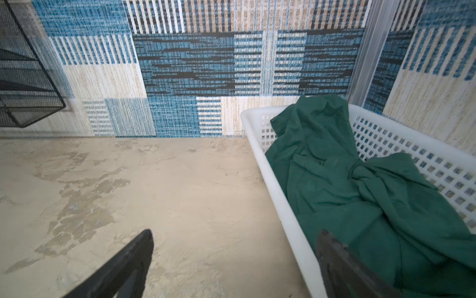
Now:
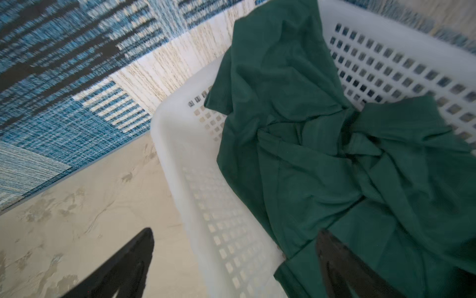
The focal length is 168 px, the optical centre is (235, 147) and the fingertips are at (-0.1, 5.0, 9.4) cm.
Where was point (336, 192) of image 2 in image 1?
[342, 190]
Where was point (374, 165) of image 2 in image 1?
[370, 181]
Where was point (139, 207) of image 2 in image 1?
[192, 165]
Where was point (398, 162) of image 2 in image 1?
[386, 182]
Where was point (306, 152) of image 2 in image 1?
[324, 169]
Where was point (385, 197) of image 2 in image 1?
[375, 196]
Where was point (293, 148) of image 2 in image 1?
[316, 165]
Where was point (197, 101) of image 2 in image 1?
[267, 117]
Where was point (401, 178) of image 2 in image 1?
[388, 192]
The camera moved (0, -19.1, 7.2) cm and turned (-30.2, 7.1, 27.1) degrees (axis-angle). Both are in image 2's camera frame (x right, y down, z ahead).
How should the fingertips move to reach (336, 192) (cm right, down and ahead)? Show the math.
Same point in image 1: (342, 190)
Lens distortion: small
Corrected for the turn = (342, 190) rotated by (30.2, -7.1, -27.1) degrees = (309, 52)
Shift in y = 52 - 192 = -140 px
Pixels from centre = 52 - 147 = -95 px
Depth = (focal length × move down - pixels from centre × move ahead) / shift = (168 × (-19.1) - (-95) × 7.2) / (-140) = (-3208.8 - (-684)) / (-140) = -2524.8 / (-140) = 18.0 cm
Right of the camera ≈ 10.9 cm
Down from the camera ≈ 4.6 cm
From the fingertips = (right, down, depth) - fingertips = (10.9, 4.6, 18.0) - (-0.1, 5.0, 9.4) = (11.0, -0.4, 8.6) cm
Between the fingers? no
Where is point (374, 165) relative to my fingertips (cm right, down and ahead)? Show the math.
Same point in image 1: (370, 181)
Lens distortion: small
Corrected for the turn = (370, 181) rotated by (30.2, -7.1, -27.1) degrees = (333, 29)
Shift in y = 29 - 165 = -136 px
Pixels from centre = 29 - 147 = -118 px
Depth = (focal length × move down - pixels from centre × move ahead) / shift = (168 × (-19.1) - (-118) × 7.2) / (-136) = (-3208.8 - (-849.6)) / (-136) = -2359.2 / (-136) = 17.3 cm
Right of the camera ≈ 14.4 cm
Down from the camera ≈ 1.7 cm
From the fingertips = (right, down, depth) - fingertips = (14.4, 1.7, 17.3) - (-0.1, 5.0, 9.4) = (14.5, -3.3, 7.9) cm
Between the fingers? no
